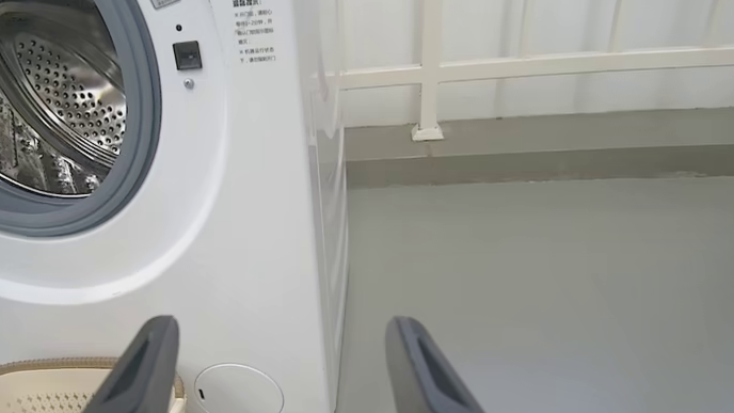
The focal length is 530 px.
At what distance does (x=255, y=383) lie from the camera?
0.553 m

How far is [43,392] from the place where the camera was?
21.47 inches

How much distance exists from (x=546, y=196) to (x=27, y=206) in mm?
946

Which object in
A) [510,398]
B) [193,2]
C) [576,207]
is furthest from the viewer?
[576,207]

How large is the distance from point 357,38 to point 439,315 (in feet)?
2.171

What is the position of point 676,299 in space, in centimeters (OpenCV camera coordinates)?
(43.1, 13.4, 83.0)

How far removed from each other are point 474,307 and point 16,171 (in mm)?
644

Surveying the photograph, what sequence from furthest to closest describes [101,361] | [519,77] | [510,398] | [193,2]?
1. [519,77]
2. [510,398]
3. [101,361]
4. [193,2]

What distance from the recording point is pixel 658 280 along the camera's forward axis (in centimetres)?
87.5

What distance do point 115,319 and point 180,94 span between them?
0.256m

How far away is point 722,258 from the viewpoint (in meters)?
0.918

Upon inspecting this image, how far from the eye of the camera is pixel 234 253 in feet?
1.568

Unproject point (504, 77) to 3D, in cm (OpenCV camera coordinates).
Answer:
(27.6, -26.6, 119.8)

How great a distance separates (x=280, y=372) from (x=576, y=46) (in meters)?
0.989

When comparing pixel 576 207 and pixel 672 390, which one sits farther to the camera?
pixel 576 207

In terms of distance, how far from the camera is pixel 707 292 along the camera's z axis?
84.3cm

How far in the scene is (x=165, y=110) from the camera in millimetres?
436

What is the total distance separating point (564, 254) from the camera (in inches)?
37.18

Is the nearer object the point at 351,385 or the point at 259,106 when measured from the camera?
the point at 259,106

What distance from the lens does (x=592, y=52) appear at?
120.2 cm

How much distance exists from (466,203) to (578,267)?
274mm

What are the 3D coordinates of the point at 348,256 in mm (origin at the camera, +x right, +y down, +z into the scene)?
(-35, 90, 954)

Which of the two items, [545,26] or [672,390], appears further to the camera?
[545,26]
